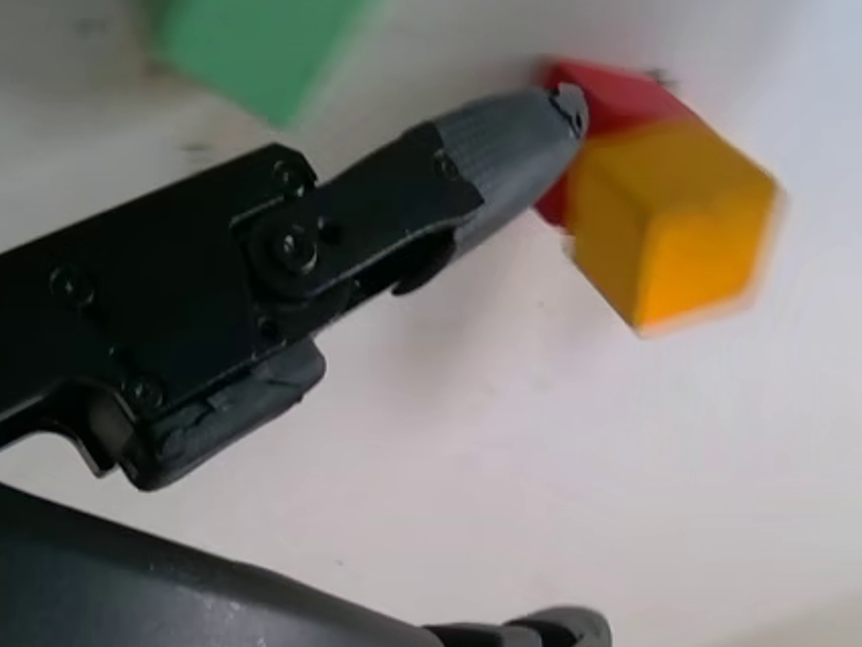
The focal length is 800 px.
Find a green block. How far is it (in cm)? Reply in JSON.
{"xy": [254, 25], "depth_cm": 21.3}
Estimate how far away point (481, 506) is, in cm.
47.8
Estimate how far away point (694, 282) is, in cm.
26.5
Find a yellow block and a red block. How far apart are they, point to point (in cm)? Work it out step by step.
Yellow block: pixel (670, 207), depth ≈ 24.6 cm
Red block: pixel (623, 100), depth ≈ 28.1 cm
Offset across the image ≈ 4.8 cm
Depth offset = 28.1 - 24.6 = 3.5 cm
Total distance = sqrt(offset across the image^2 + depth offset^2) = sqrt(4.8^2 + 3.5^2) = 5.9 cm
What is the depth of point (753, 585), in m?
0.657
